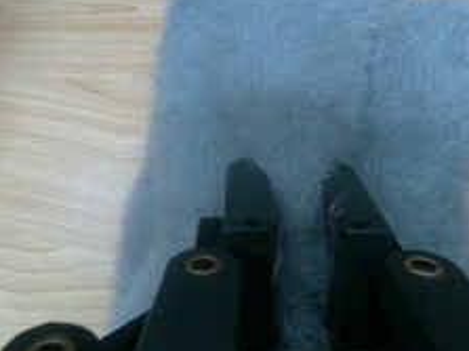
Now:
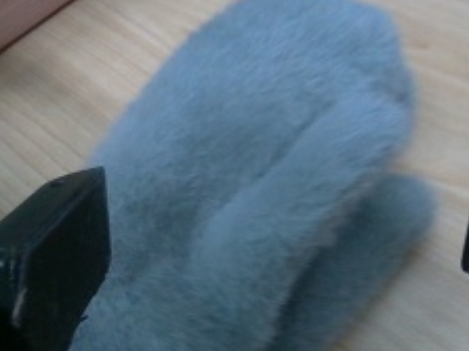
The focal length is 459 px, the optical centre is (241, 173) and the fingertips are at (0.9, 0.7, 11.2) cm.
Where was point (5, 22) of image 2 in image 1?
out of view
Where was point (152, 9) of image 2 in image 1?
[19, 72]
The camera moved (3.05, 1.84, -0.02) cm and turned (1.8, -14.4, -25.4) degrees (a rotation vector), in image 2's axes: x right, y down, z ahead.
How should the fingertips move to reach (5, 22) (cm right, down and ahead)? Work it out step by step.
Same point in image 1: out of view, so can't triangulate
Estimated depth ~ 26.8 cm
Right of the camera ~ -13.9 cm
Down from the camera ~ -9.0 cm
From the fingertips = (right, down, depth) - fingertips = (-13.9, -9.0, 26.8) - (0.9, 0.7, 11.2) = (-14.8, -9.7, 15.6) cm
Would closing now pinch that exact spot? no
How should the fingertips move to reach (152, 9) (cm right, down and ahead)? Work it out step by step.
Same point in image 1: (19, 72)
Lens distortion: small
Corrected for the turn = (19, 72) rotated by (-1.8, 14.4, 25.4) degrees = (201, 38)
Parallax in x = 201 - 152 = 49 px
Pixels from centre = 201 - 241 = -40 px
Depth = (focal length * move right - pixels from centre * move ahead) / parallax = (459 * 3.05 - (-40) * (-0.02)) / 49 = (1399.95 - 0.8) / 49 = 1399.15 / 49 = 28.6 cm
Right of the camera = (x - centre x) * depth / focal length = (152 - 241) * 28.6 / 459 = -5.5 cm
Down from the camera = (y - centre y) * depth / focal length = (9 - 173) * 28.6 / 459 = -10.2 cm
From the fingertips = (right, down, depth) - fingertips = (-5.5, -10.2, 28.6) - (0.9, 0.7, 11.2) = (-6.4, -10.9, 17.4) cm
Would closing now pinch that exact spot? no
